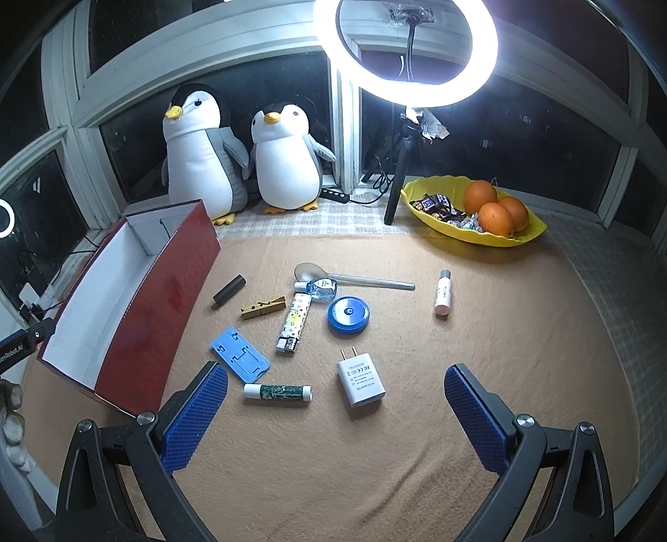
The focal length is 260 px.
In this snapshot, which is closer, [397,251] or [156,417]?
[156,417]

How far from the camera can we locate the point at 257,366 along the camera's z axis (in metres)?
0.274

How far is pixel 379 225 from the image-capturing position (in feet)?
1.468

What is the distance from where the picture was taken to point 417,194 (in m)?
0.466

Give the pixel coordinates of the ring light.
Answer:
(407, 46)

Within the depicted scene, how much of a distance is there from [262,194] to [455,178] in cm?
40.8

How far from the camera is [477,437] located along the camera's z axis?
0.072 metres

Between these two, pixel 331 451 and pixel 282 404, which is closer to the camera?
pixel 331 451

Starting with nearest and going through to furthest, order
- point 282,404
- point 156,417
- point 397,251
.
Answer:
point 156,417, point 282,404, point 397,251

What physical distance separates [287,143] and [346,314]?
31.5 cm

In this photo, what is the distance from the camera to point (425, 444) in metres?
0.211

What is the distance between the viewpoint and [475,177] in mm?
521

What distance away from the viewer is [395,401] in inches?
9.68

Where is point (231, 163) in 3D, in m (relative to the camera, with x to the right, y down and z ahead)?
(-0.202, -0.247, 0.431)

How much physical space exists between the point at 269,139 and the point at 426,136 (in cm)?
27.5

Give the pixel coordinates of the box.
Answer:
(125, 304)

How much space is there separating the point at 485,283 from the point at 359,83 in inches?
14.87

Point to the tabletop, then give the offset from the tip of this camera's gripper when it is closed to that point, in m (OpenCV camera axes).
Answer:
[500,355], offset (0.209, 0.046, 0.140)

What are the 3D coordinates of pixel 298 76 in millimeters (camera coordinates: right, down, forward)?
(-72, -426, 378)

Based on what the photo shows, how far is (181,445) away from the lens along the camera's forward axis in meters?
0.065
